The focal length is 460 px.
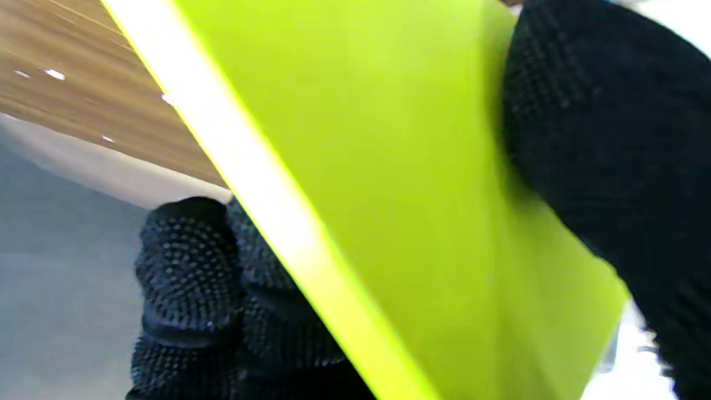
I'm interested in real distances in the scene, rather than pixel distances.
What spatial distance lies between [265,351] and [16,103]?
269mm

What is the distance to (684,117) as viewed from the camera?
0.062 metres

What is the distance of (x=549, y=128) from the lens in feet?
0.244

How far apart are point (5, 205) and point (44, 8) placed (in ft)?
0.660

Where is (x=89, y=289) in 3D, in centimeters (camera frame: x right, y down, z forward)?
(-20.1, 6.8, 34.6)

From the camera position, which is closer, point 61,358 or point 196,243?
point 196,243

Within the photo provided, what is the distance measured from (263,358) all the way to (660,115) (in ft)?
0.260

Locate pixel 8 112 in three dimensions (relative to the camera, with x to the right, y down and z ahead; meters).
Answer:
(-0.217, -0.054, 0.290)

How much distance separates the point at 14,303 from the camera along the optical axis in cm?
32.2

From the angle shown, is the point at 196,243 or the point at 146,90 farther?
the point at 146,90

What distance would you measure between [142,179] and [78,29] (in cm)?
18.5

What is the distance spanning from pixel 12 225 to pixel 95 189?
0.058 meters

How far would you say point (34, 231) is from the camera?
328 millimetres

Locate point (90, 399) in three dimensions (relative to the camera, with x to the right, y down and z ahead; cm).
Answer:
(-20.1, 15.1, 34.3)

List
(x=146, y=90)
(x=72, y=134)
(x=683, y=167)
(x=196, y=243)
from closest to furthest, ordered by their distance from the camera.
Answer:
(x=683, y=167)
(x=196, y=243)
(x=146, y=90)
(x=72, y=134)

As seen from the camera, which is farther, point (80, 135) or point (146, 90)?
point (80, 135)

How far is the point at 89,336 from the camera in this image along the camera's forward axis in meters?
0.344

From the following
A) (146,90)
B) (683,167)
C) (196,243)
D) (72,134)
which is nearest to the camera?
(683,167)

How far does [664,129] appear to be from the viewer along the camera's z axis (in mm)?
62

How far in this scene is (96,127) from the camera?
287 mm

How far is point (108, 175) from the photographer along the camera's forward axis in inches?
13.50

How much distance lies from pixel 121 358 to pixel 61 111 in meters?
0.194

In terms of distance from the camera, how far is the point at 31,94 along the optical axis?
25.7 cm
